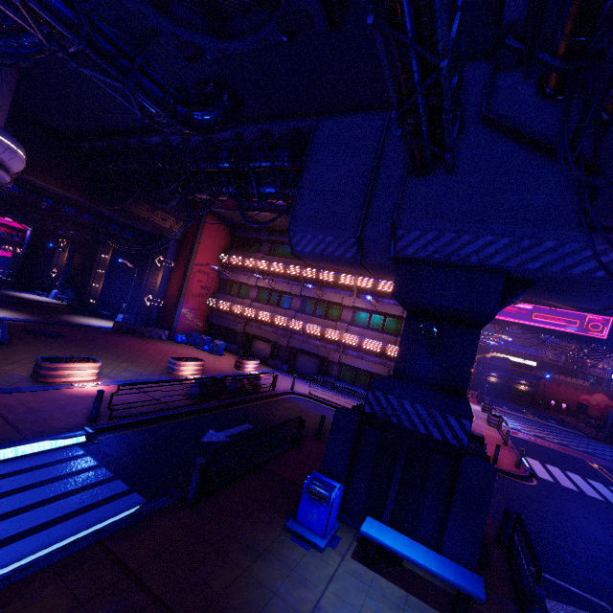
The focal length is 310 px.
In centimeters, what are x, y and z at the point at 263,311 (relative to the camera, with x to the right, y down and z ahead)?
(-395, 49, 2842)

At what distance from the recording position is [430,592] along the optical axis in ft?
21.4

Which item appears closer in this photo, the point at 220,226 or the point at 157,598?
the point at 157,598

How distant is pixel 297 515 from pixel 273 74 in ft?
43.6

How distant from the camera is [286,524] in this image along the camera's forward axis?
24.0 feet

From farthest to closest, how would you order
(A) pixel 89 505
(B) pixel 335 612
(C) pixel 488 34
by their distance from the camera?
(C) pixel 488 34
(A) pixel 89 505
(B) pixel 335 612

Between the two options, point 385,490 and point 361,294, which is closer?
point 385,490

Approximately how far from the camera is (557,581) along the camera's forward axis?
8.26m

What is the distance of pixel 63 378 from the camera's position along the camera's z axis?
41.0 ft

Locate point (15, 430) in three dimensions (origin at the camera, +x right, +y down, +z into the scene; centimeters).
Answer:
(-807, 344, 851)

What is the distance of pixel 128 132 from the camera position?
17.2 m

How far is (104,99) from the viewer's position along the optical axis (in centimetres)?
1445

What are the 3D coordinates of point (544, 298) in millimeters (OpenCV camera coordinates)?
(7305, -250, 9406)

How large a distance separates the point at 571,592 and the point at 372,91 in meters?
15.3

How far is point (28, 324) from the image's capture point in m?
20.9

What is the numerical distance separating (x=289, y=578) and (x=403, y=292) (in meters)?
7.11

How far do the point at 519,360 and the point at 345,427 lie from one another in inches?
1600

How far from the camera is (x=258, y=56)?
977 centimetres

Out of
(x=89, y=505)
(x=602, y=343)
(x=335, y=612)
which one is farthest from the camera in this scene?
(x=602, y=343)

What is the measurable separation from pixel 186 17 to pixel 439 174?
7872mm

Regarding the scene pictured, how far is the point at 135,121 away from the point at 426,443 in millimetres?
19359

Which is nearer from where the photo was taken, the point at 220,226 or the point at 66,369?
the point at 66,369

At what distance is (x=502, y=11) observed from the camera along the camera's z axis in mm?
6820
